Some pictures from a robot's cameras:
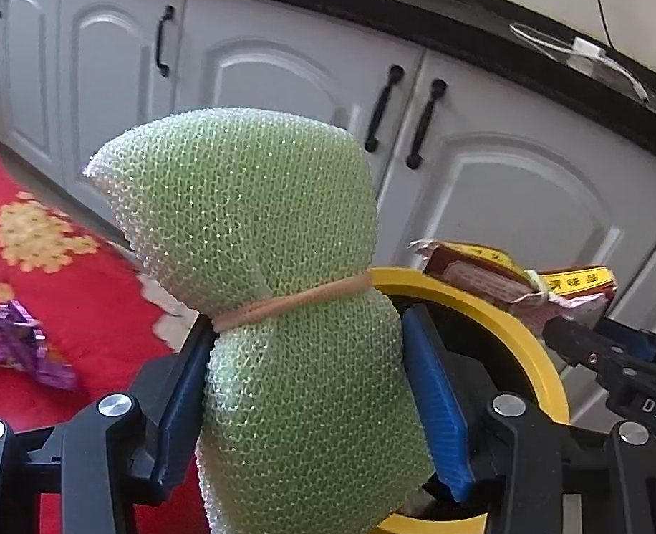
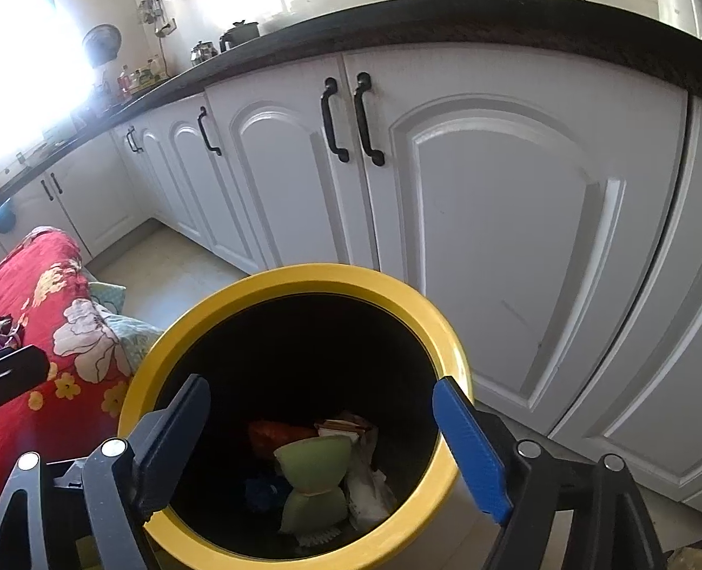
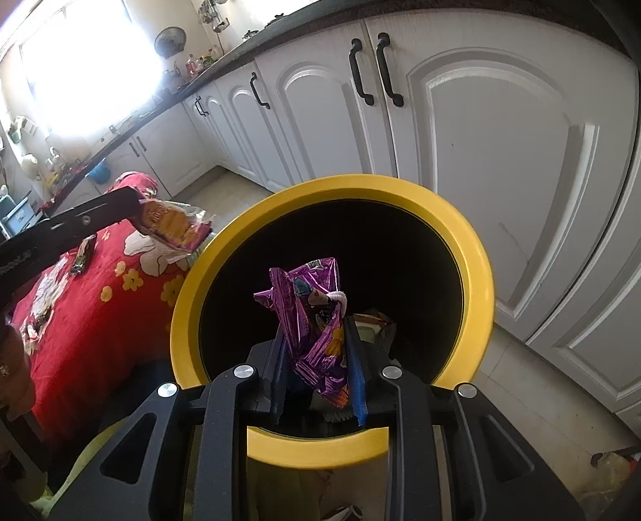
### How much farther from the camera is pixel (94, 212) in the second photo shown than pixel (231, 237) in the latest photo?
42.5 inches

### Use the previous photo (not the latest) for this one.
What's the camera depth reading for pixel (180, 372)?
About 10.7 inches

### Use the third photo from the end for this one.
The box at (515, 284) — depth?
About 8.8 inches

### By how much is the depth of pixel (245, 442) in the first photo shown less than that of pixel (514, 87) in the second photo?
6.2 inches

